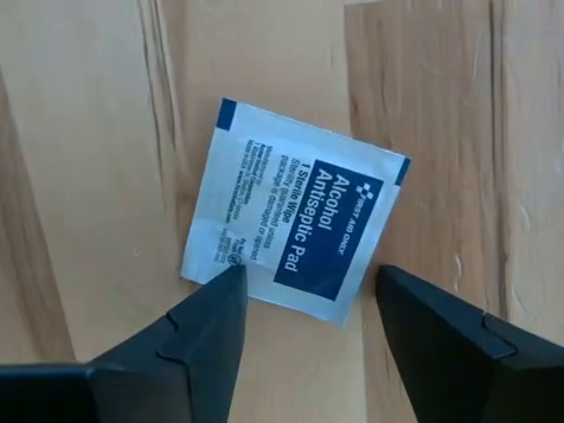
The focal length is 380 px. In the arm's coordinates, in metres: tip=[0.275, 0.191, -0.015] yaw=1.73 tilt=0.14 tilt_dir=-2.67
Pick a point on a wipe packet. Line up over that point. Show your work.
Wipe packet: at (293, 210)
Where the gripper would land: (319, 279)
Offset right in the picture ≈ -0.008 m
Offset up in the picture ≈ 0.022 m
Picture right, in the arm's axes = (cos(yaw), sin(yaw)) = (cos(1.73), sin(1.73)) = (-0.159, 0.987)
Picture up, in the arm's axes = (-sin(yaw), cos(yaw)) = (-0.987, -0.159)
Move = offset right · picture right + offset up · picture up = -0.008 · (-0.159, 0.987) + 0.022 · (-0.987, -0.159) = (-0.020, -0.011) m
New position = tip + move = (0.275, 0.191) + (-0.020, -0.011) = (0.255, 0.180) m
Length of the move = √((-0.020)² + (-0.011)²) = 0.023 m
Lined up already (within 0.02 m)? 0.023 ≥ 0.02, so no
